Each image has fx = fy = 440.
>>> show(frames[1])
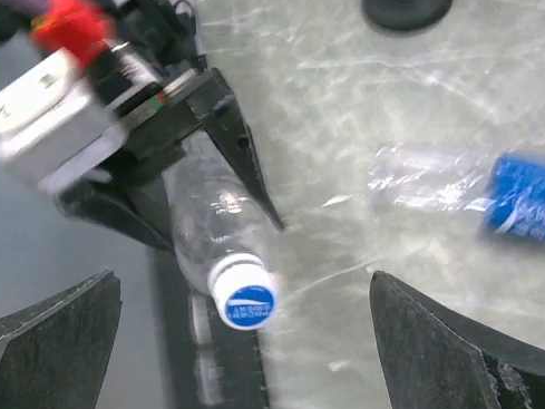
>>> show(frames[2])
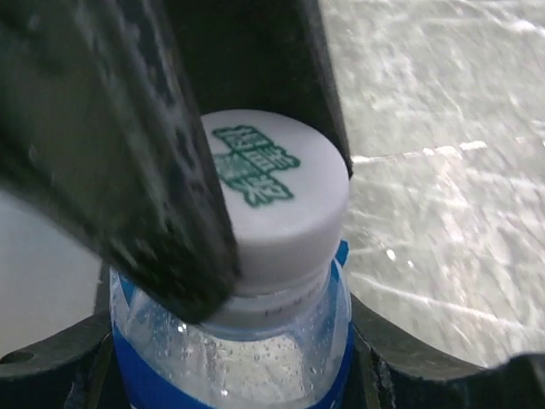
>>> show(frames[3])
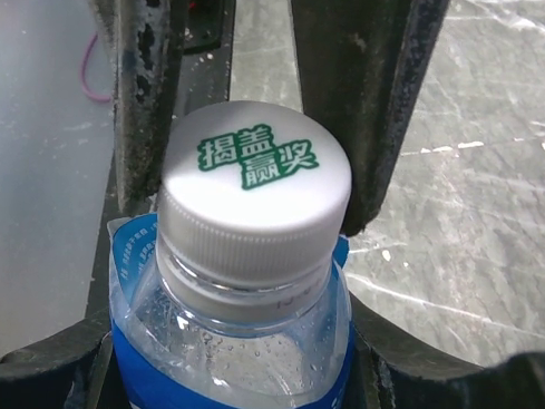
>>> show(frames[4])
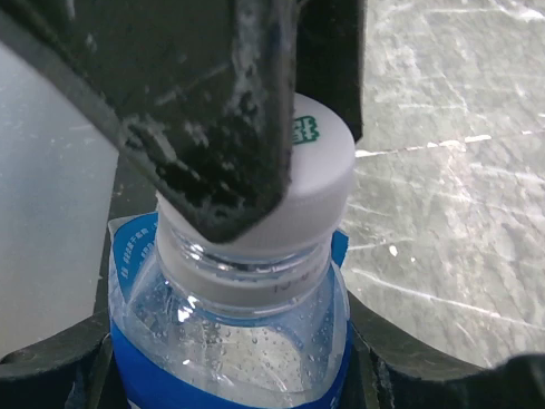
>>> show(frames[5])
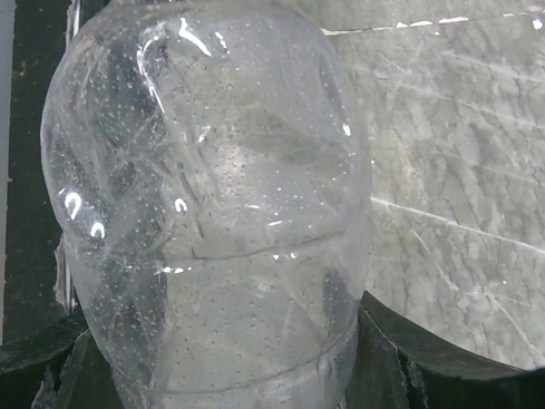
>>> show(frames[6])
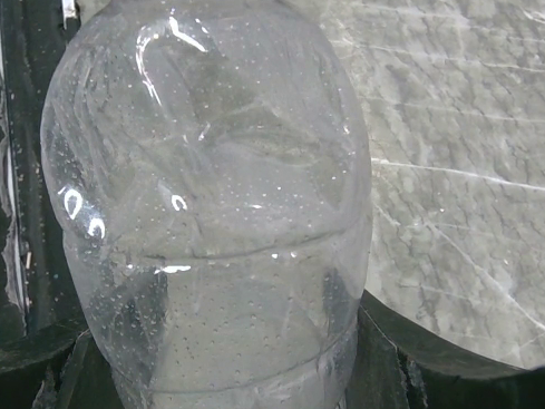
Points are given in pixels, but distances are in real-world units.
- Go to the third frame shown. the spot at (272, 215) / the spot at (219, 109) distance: 2.3 centimeters
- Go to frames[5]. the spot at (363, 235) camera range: 27.9 centimeters
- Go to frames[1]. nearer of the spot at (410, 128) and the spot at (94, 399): the spot at (94, 399)
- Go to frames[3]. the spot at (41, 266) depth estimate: 40.2 centimeters
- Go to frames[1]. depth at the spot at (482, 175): 46.3 centimeters
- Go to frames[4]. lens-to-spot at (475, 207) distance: 31.9 centimeters
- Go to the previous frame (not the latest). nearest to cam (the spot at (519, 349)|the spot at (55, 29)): the spot at (519, 349)
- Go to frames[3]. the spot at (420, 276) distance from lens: 31.1 centimeters
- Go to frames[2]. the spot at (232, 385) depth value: 7.4 centimeters
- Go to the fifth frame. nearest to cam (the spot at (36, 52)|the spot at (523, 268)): the spot at (523, 268)
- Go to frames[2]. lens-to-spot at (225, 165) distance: 6.4 centimeters
